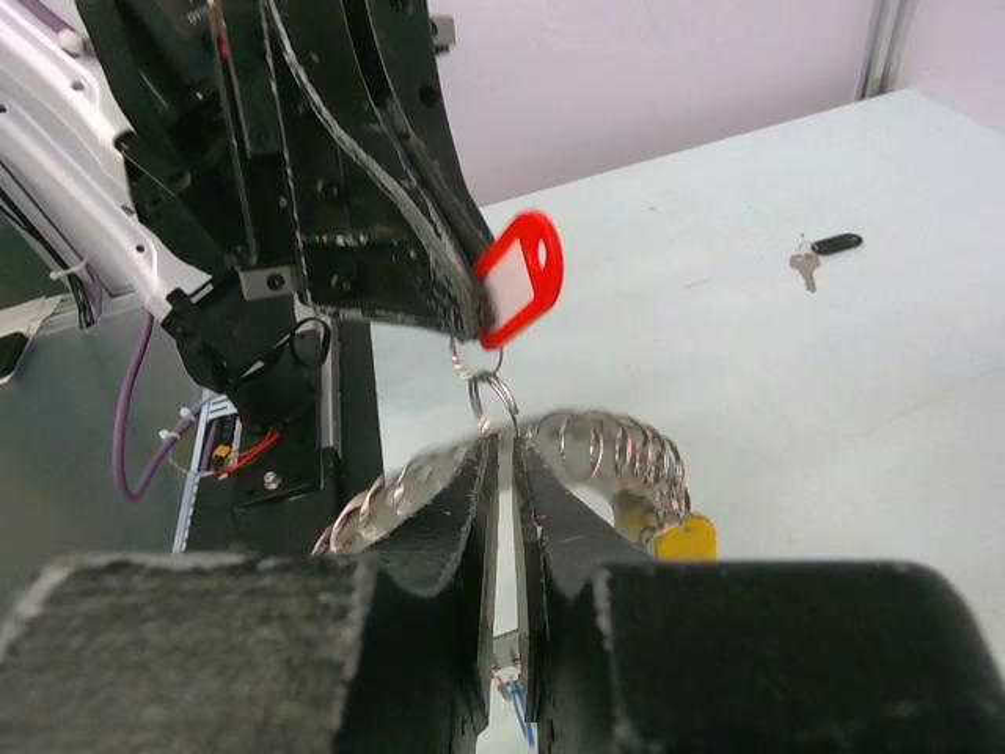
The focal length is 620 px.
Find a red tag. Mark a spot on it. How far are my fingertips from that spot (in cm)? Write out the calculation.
Where the fingertips would meet: pixel (504, 450), depth ≈ 14.9 cm
Red tag: pixel (522, 270), depth ≈ 13.3 cm
Forward = object depth - fingertip depth = 13.3 - 14.9 = -1.6 cm
Right of the fingertips ≈ 0.4 cm
Down from the fingertips ≈ -4.0 cm
Total distance = √(forward² + right² + down²) = √((-1.6)² + 0.4² + (-4.0)²) = 4.3 cm
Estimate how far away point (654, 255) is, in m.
0.613
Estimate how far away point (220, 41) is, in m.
0.184
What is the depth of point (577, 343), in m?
0.548
